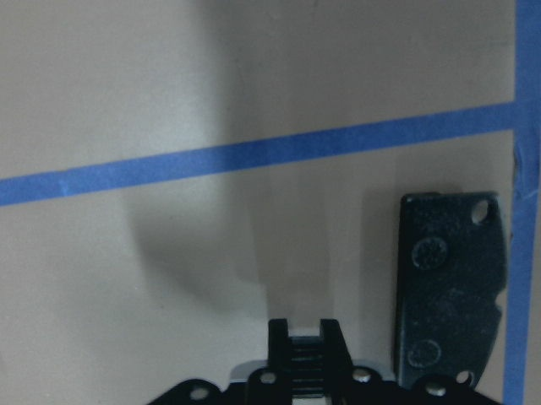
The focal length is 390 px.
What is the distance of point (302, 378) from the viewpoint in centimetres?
11.8

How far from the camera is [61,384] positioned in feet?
0.56

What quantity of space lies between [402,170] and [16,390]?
18.7cm

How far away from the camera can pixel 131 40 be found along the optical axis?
0.13 meters

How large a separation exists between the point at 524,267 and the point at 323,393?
0.346 ft

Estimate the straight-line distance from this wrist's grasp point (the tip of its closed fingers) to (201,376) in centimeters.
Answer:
4.9

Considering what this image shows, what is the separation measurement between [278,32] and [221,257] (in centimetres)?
8.5

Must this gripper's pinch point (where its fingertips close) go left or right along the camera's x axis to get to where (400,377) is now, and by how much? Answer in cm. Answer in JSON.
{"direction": "right", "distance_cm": 4.0}

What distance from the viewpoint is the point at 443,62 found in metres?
0.14

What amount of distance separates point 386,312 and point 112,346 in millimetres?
116

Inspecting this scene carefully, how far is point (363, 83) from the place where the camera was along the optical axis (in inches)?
5.42

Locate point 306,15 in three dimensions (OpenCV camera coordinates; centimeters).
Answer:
(1.1, -6.3, 13.1)

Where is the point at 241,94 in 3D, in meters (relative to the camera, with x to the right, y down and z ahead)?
(-0.011, -0.039, 0.137)

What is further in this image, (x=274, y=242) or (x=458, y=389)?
(x=274, y=242)

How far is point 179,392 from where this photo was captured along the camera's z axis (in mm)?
106

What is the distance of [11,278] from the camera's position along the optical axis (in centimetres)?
15.4

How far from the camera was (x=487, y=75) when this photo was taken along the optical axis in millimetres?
138

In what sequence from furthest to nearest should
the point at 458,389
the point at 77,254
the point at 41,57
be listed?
1. the point at 77,254
2. the point at 41,57
3. the point at 458,389

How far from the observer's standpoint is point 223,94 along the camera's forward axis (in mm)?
137

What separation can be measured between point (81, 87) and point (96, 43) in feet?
0.05

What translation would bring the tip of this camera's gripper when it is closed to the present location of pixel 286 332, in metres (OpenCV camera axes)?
(-0.008, -0.011, -0.019)

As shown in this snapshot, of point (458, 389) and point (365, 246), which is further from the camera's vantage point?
point (365, 246)

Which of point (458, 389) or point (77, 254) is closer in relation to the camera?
point (458, 389)

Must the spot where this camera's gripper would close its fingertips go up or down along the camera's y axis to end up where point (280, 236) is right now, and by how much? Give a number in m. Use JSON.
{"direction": "up", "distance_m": 0.045}

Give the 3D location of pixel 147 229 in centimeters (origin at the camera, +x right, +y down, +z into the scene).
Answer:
(-4.8, 1.0, 15.0)

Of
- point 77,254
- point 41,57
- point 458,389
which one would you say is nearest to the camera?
point 458,389

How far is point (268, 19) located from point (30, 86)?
0.276ft
